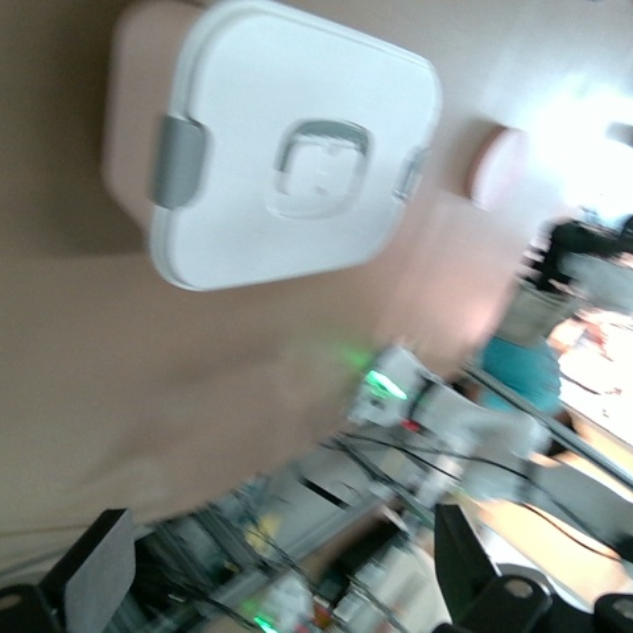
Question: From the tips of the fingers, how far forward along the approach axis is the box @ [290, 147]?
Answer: 292 millimetres.

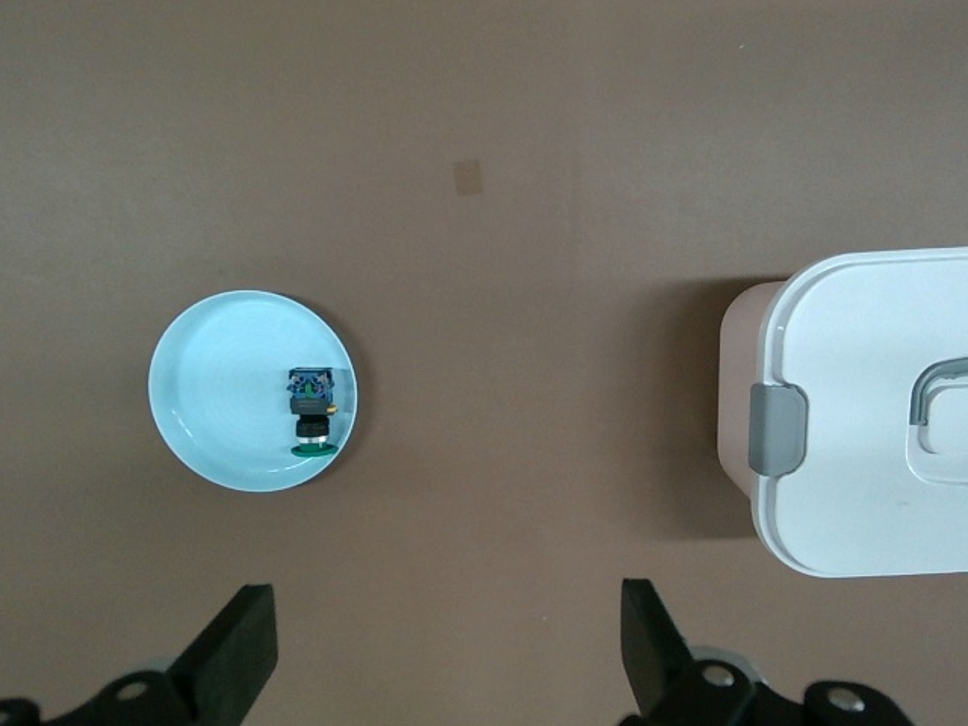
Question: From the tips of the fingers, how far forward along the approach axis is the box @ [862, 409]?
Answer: 238 millimetres.

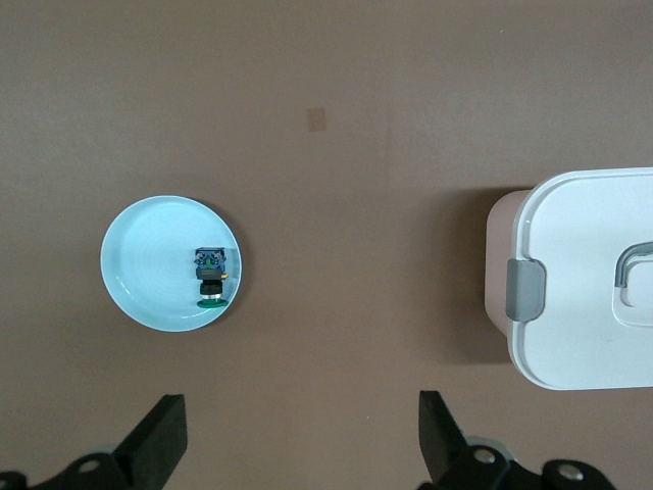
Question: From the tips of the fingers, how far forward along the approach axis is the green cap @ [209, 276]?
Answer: 349 millimetres.

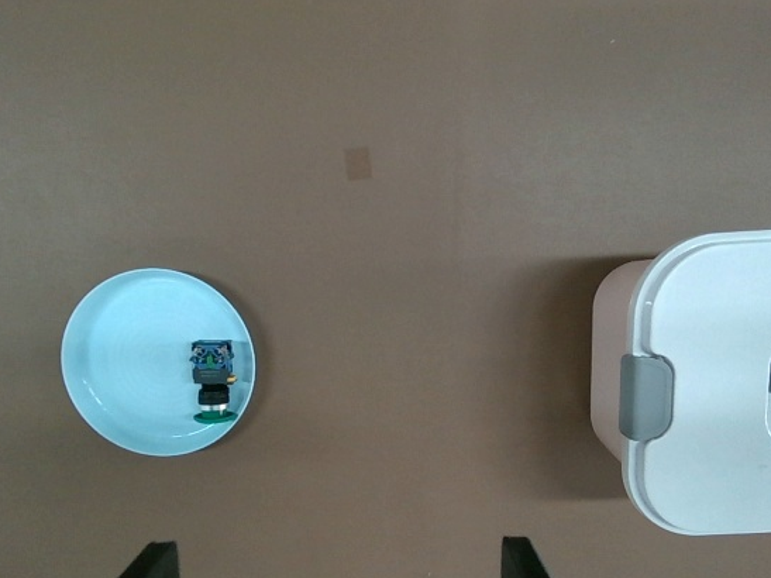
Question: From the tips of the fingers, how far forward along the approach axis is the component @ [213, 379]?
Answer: 351 millimetres.

